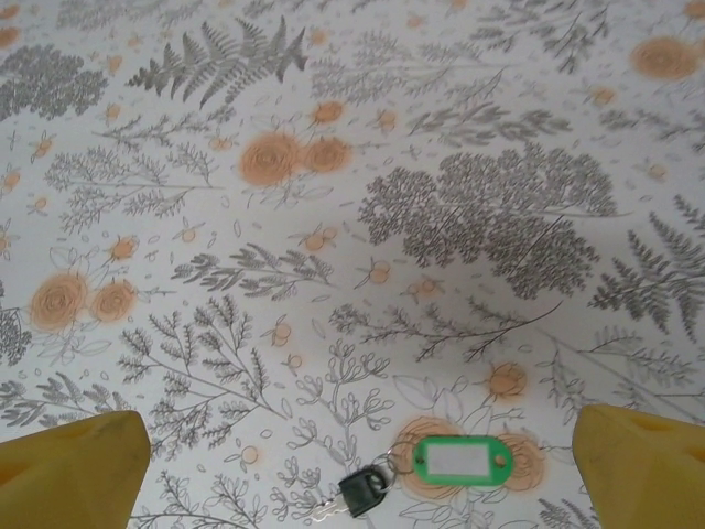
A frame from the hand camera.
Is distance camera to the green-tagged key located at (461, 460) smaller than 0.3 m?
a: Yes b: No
a

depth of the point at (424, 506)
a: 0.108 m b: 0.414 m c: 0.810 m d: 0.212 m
d

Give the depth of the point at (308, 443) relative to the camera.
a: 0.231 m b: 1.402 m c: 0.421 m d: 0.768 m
a

